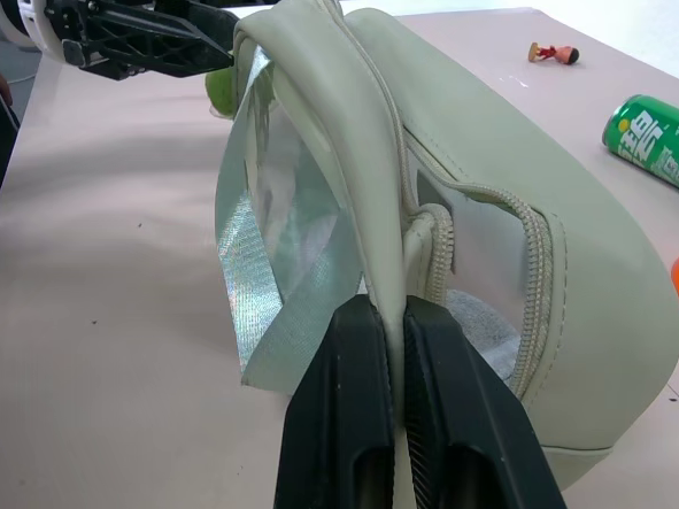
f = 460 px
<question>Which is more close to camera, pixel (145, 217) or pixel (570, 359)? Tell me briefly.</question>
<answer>It's pixel (570, 359).</answer>
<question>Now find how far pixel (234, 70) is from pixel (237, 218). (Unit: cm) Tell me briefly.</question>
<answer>Straight line: 7.9 cm.</answer>
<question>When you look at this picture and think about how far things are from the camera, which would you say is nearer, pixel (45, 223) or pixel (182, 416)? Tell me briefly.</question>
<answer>That's pixel (182, 416).</answer>
